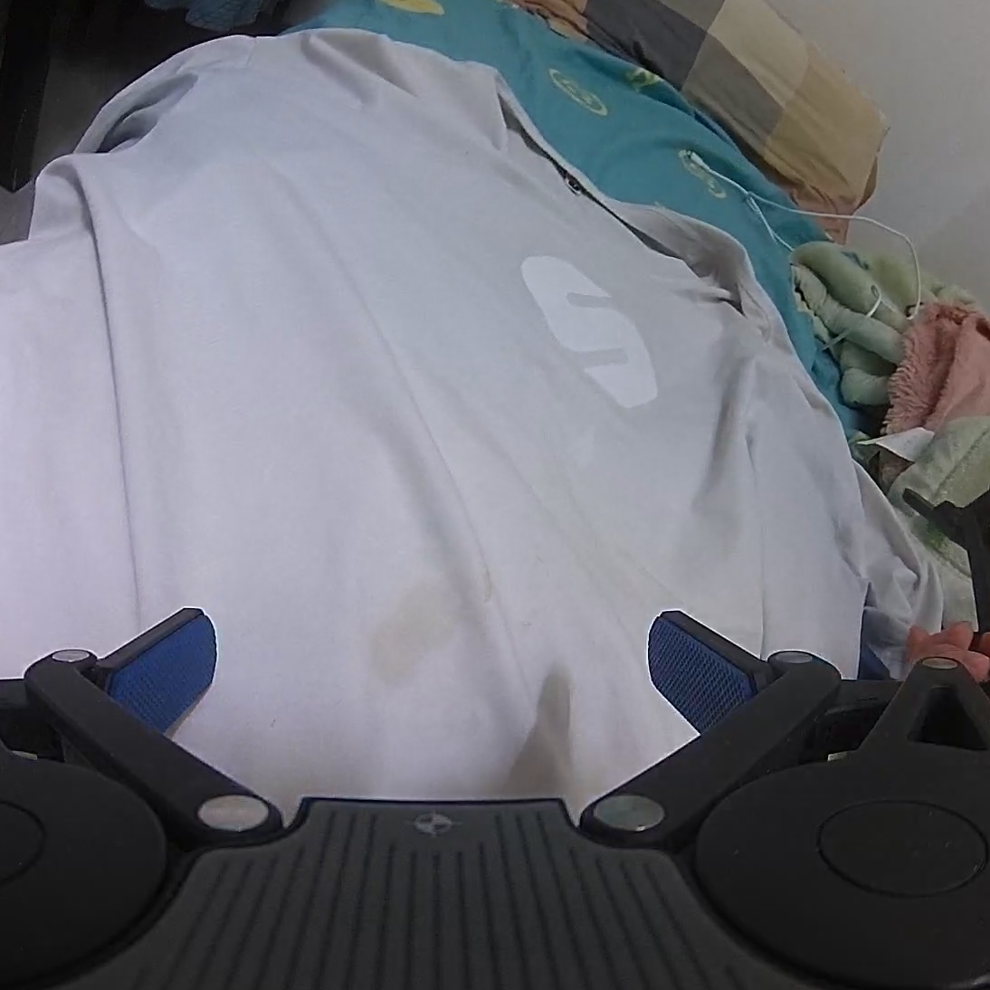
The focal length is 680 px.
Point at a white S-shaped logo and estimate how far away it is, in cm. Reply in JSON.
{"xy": [591, 328], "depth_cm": 32.2}
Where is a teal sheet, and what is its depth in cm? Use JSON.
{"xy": [618, 95], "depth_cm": 68.0}
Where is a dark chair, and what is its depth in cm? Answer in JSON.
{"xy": [37, 5], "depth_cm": 50.6}
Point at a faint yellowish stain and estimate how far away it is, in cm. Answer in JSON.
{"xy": [417, 622], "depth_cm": 18.6}
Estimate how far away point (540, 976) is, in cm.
3.8
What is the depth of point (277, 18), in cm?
104.0
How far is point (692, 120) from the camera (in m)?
0.744
